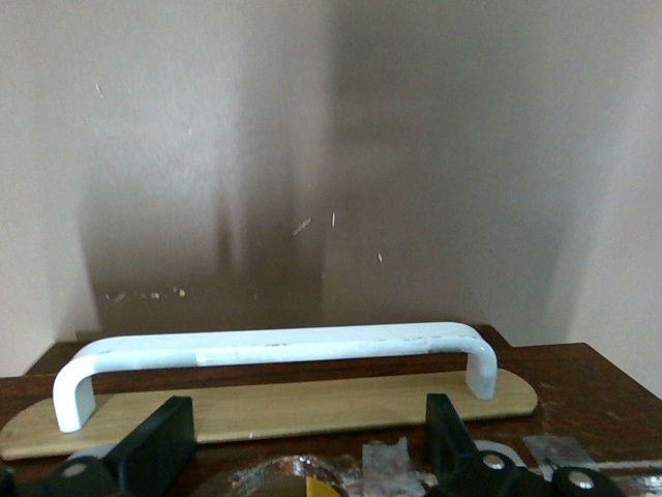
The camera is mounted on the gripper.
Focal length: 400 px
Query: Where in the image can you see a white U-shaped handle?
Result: (274, 350)
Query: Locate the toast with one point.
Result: No toast in view, so I can't say.
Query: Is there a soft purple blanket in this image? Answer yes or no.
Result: No
